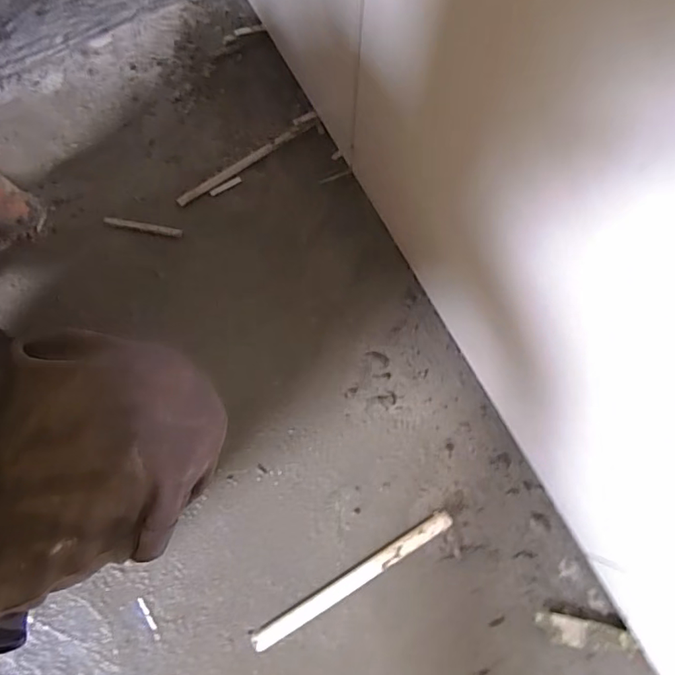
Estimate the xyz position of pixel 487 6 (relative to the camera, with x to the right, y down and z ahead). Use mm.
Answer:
(116, -253, 389)

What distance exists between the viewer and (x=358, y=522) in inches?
26.61

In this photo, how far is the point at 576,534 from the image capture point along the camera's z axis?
64.7cm

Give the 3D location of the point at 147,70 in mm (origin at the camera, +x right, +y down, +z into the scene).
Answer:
(-289, -409, 798)

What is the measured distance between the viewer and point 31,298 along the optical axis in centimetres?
71.9

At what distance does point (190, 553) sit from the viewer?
2.182 ft

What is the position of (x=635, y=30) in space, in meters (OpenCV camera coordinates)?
(0.163, -0.168, 0.276)

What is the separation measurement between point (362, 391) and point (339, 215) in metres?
0.251

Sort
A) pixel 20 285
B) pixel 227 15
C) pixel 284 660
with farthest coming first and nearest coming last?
1. pixel 227 15
2. pixel 20 285
3. pixel 284 660

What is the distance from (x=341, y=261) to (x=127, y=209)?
0.315 metres

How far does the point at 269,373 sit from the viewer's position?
2.332 feet

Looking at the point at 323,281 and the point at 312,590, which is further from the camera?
the point at 323,281

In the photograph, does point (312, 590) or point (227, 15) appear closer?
point (312, 590)

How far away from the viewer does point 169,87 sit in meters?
0.790

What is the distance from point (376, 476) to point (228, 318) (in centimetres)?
29.3

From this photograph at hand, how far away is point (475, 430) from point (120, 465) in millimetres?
496

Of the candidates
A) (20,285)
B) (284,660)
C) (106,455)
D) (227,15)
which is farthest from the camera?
(227,15)

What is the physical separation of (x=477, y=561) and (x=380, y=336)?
31.5 centimetres

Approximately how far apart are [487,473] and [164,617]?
17.26 inches

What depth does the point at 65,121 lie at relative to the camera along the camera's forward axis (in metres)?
0.781

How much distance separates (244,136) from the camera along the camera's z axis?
2.536ft

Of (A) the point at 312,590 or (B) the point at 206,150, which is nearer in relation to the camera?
(A) the point at 312,590

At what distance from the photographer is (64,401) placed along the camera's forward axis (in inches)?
13.16
